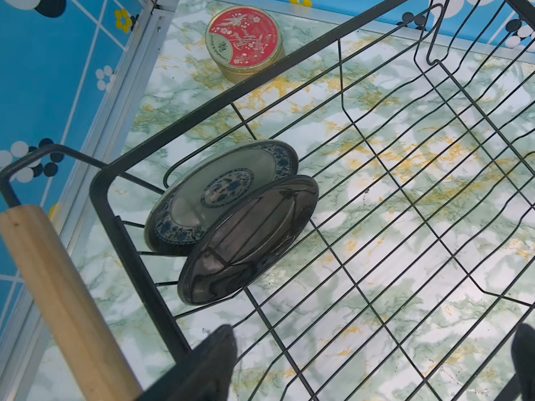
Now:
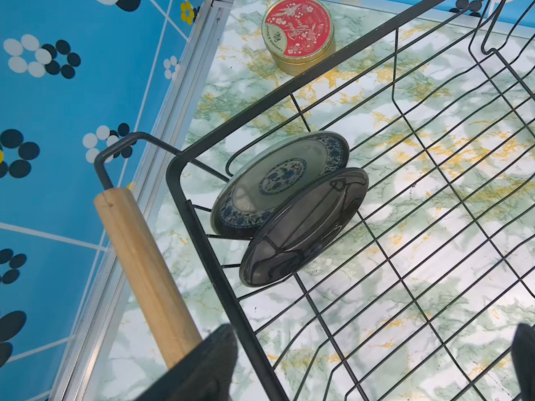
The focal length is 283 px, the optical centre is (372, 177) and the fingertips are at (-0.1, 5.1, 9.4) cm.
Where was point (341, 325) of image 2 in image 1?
[296, 338]
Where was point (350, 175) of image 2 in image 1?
[296, 183]
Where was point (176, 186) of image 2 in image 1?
[101, 202]
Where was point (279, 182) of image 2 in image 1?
[224, 194]
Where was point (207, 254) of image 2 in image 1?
[138, 272]
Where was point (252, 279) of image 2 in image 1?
[193, 296]
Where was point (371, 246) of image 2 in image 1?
[325, 254]
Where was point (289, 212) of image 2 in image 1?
[238, 225]
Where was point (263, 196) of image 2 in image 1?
[207, 209]
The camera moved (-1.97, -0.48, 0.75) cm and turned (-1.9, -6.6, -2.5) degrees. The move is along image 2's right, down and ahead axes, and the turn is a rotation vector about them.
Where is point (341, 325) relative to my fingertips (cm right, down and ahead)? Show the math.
In image 1: (296, 338)
Lens distortion: small
Without the rotation = (296, 338) rotated by (1.9, 6.6, 2.5) degrees = (325, 319)
Parallax in x = 325 − 341 = -16 px
Pixels from centre = 325 − 372 = -47 px
Depth = (focal length × move right − pixels from centre × move ahead) ÷ parallax = (283 × (-1.97) − (-47) × 0.75) ÷ (-16) = (-557.51 − (-35.25)) ÷ (-16) = -522.26 ÷ (-16) = 32.6 cm
Right of the camera ≈ -3.6 cm
Down from the camera ≈ 16.2 cm
Offset = (right, down, depth) − fingertips = (-3.6, 16.2, 32.6) − (-0.1, 5.1, 9.4) = (-3.5, 11.1, 23.2) cm
Between the fingers? no
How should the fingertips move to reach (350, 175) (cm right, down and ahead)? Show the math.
In image 1: (296, 183)
Lens distortion: small
Without the rotation = (296, 183) rotated by (1.9, 6.6, 2.5) degrees = (330, 171)
Parallax in x = 330 − 350 = -20 px
Pixels from centre = 330 − 372 = -42 px
Depth = (focal length × move right − pixels from centre × move ahead) ÷ parallax = (283 × (-1.97) − (-42) × 0.75) ÷ (-20) = (-557.51 − (-31.5)) ÷ (-20) = -526.01 ÷ (-20) = 26.3 cm
Right of the camera = (x − centre x) × depth ÷ focal length = (350 − 372) × 26.3 ÷ 283 = -2.0 cm
Down from the camera = (y − centre y) × depth ÷ focal length = (175 − 177) × 26.3 ÷ 283 = -0.2 cm
Offset = (right, down, depth) − fingertips = (-2.0, -0.2, 26.3) − (-0.1, 5.1, 9.4) = (-1.9, -5.3, 16.9) cm
Between the fingers? no
